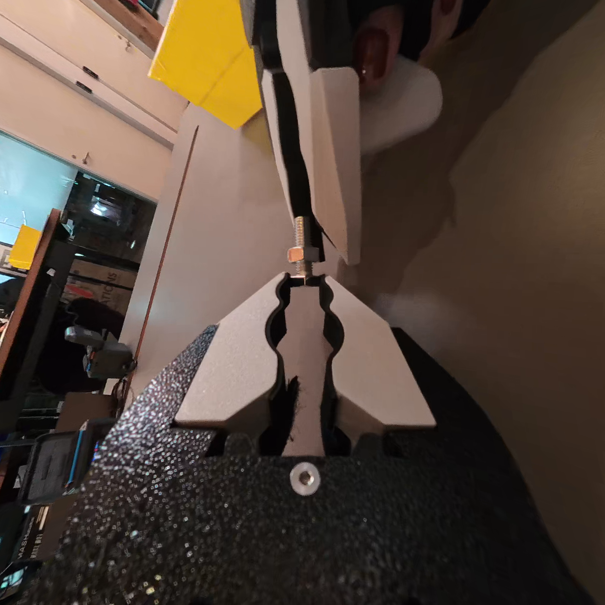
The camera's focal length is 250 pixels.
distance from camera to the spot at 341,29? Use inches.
3in

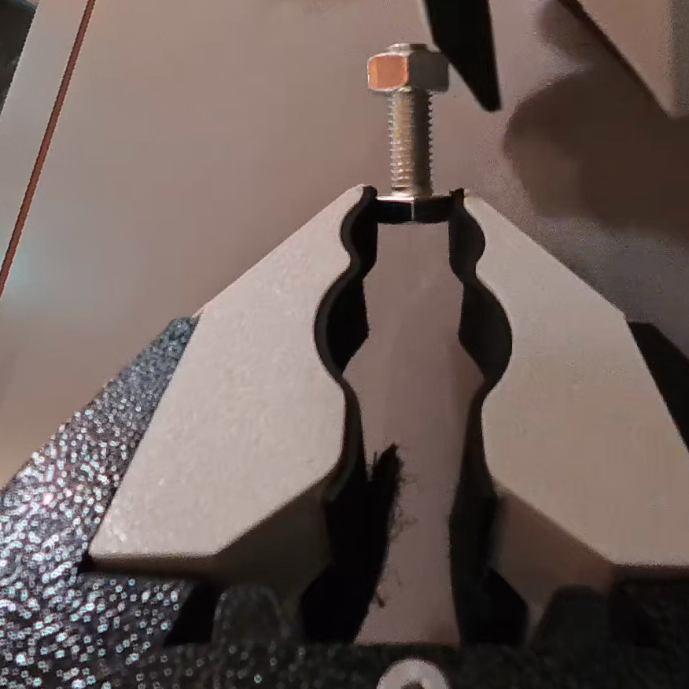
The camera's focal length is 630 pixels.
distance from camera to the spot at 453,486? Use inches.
6in

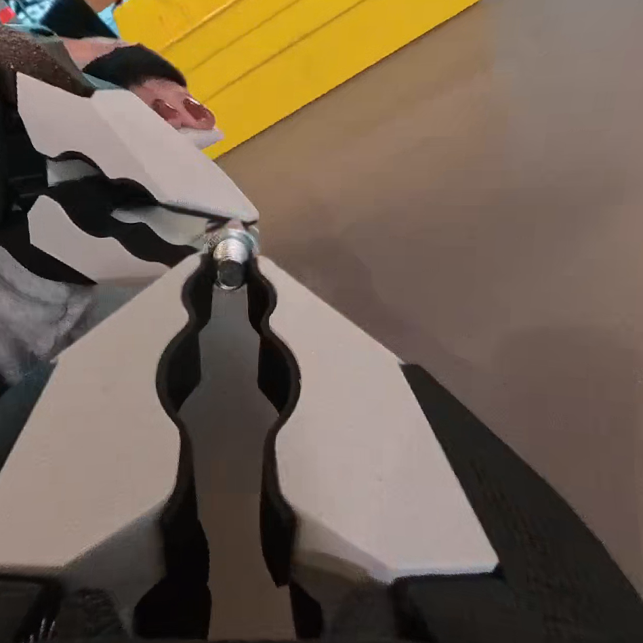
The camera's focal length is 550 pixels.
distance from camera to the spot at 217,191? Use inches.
6in

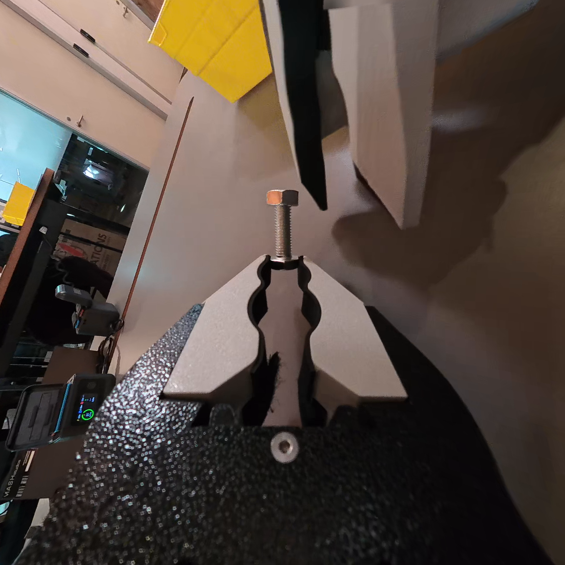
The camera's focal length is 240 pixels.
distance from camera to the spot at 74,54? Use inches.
119in

